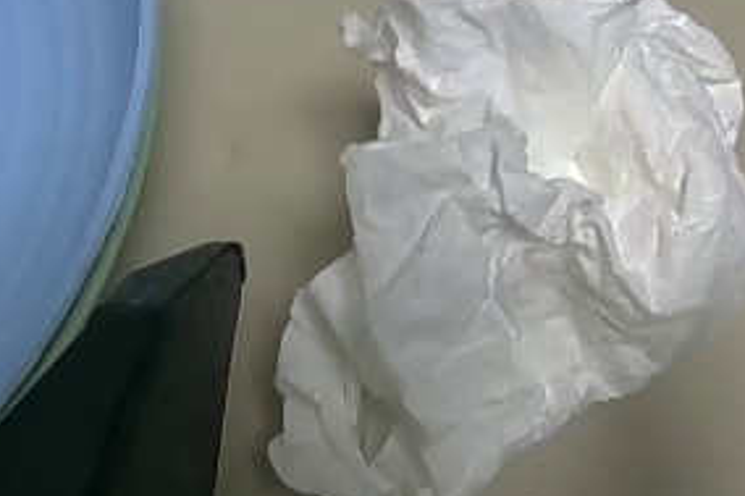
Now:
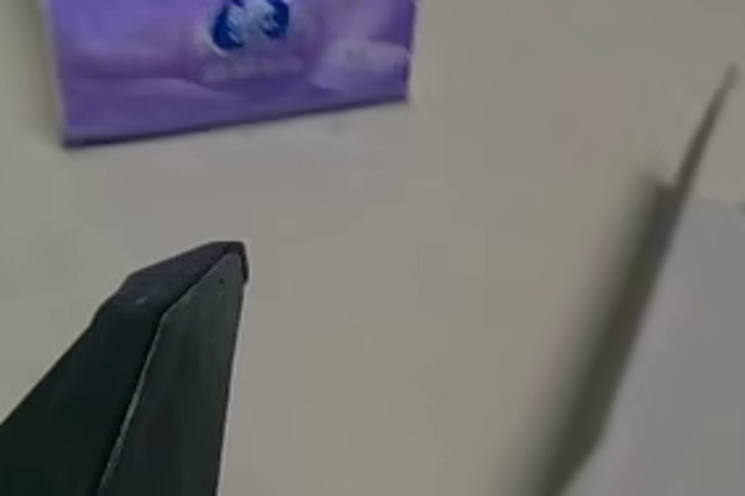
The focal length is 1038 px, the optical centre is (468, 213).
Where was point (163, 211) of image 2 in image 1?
out of view
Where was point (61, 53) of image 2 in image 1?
out of view
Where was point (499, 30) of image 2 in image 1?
out of view
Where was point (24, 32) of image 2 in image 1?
out of view
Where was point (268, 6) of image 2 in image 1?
out of view
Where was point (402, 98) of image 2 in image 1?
out of view
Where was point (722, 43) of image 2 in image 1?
out of view
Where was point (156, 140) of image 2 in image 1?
out of view
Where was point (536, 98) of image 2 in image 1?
out of view
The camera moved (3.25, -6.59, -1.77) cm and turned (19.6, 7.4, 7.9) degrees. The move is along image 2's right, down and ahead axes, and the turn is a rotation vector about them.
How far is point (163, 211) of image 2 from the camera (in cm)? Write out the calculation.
Match in image 1: out of view, so can't triangulate
Depth by eye ≈ 31.7 cm
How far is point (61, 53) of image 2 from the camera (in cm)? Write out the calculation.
Match in image 1: out of view, so can't triangulate
Depth by eye ≈ 30.2 cm
